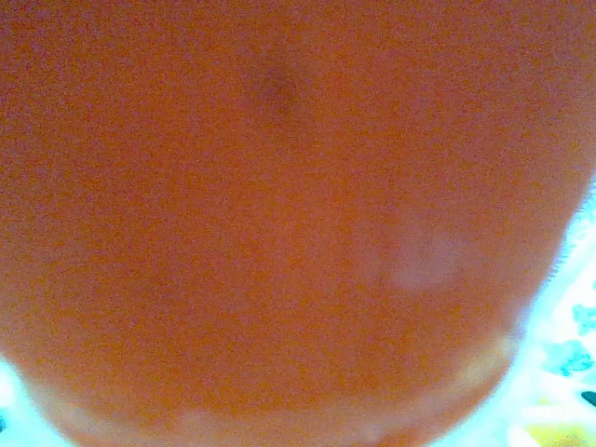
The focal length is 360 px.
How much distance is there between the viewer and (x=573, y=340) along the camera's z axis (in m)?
0.34

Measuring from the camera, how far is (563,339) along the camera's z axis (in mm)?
346

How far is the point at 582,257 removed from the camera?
290 mm

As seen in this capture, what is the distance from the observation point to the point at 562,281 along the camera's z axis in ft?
1.01
